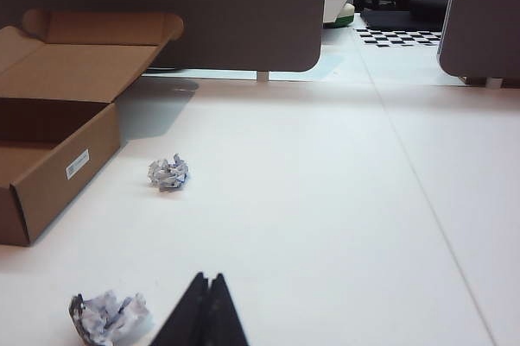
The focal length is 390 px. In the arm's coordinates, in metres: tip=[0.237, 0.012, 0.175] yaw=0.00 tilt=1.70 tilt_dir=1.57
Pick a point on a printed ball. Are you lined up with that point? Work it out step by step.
Printed ball: pixel (110, 317)
Going straight down, the gripper lands: below the picture
Gap right in the picture ~ -0.084 m
Gap up in the picture ~ 0.116 m
Picture right, in the arm's axes = (cos(yaw), sin(yaw)) = (cos(0.00), sin(0.00)) = (1.000, 0.000)
Picture up, in the arm's axes = (-sin(yaw), cos(yaw)) = (0.000, 1.000)
Move = gap right * picture right + gap up * picture up = -0.084 * (1.000, 0.000) + 0.116 * (0.000, 1.000) = (-0.084, 0.116) m
Target = tip + move = (0.237, 0.012) + (-0.084, 0.116) = (0.153, 0.128) m
Length of the move = sqrt((-0.084)**2 + 0.116**2) = 0.143 m
Lined up (within 0.02 m)? 0.143 >= 0.02, so no
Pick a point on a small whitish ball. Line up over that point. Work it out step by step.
Small whitish ball: pixel (168, 173)
Going straight down, the gripper lands: below the picture
Gap right in the picture ~ -0.081 m
Gap up in the picture ~ 0.285 m
Picture right, in the arm's axes = (cos(yaw), sin(yaw)) = (cos(0.00), sin(0.00)) = (1.000, 0.000)
Picture up, in the arm's axes = (-sin(yaw), cos(yaw)) = (0.000, 1.000)
Move = gap right * picture right + gap up * picture up = -0.081 * (1.000, 0.000) + 0.285 * (0.000, 1.000) = (-0.081, 0.285) m
Target = tip + move = (0.237, 0.012) + (-0.081, 0.285) = (0.156, 0.297) m
Length of the move = sqrt((-0.081)**2 + 0.285**2) = 0.296 m
Already lined up (within 0.02 m)? 0.296 >= 0.02, so no
